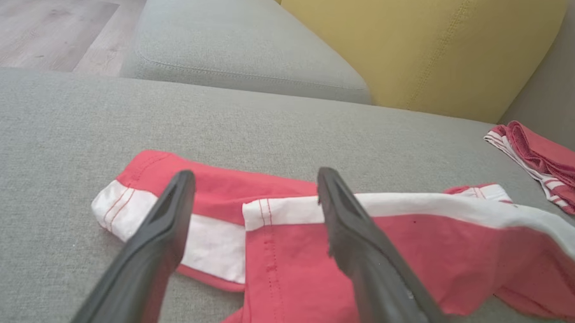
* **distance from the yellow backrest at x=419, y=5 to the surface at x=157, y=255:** 78 cm
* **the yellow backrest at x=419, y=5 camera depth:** 69 cm
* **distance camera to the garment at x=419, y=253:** 20 cm
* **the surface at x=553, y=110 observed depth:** 73 cm
